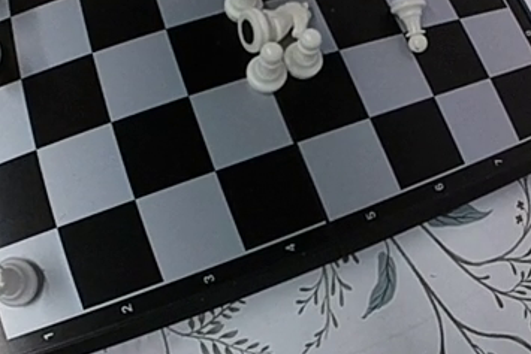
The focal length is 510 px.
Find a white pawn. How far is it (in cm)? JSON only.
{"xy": [266, 73], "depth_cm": 19.0}
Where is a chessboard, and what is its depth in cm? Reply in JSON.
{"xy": [120, 160], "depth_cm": 18.0}
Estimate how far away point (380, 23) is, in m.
0.216
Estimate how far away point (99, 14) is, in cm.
19.3
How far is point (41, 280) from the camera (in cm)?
16.4
